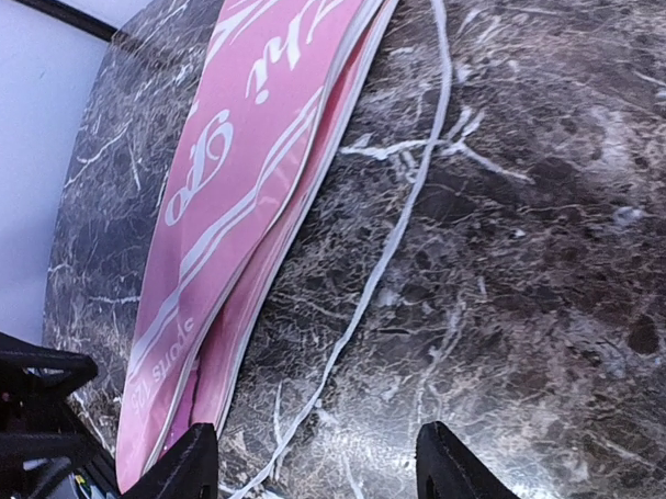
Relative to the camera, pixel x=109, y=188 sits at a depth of 17.2 in.
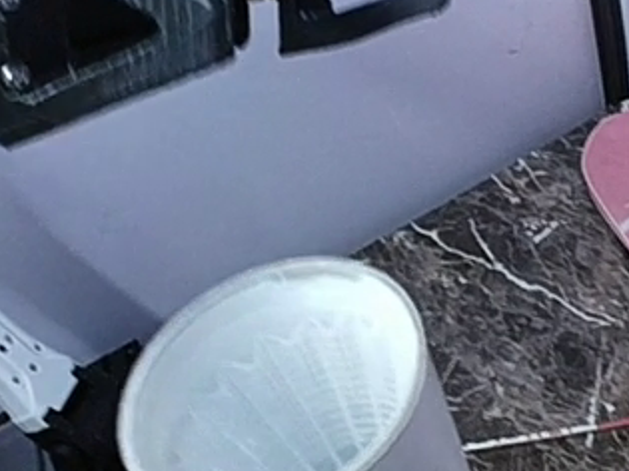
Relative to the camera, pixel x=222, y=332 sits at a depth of 6.1 in.
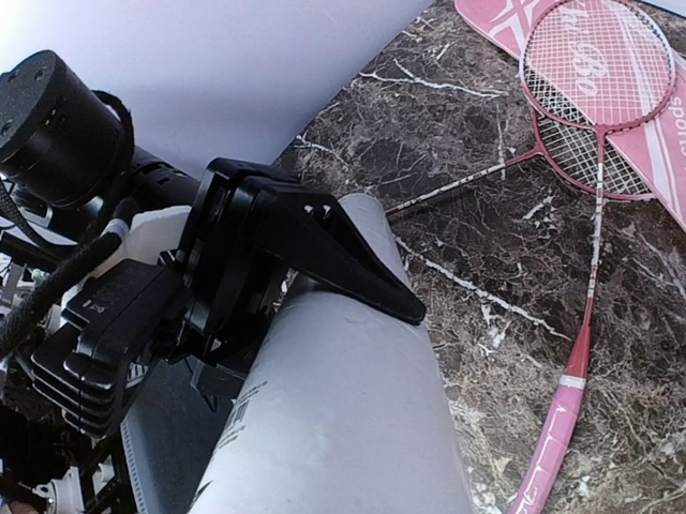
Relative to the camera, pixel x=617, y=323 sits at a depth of 9.8 in.
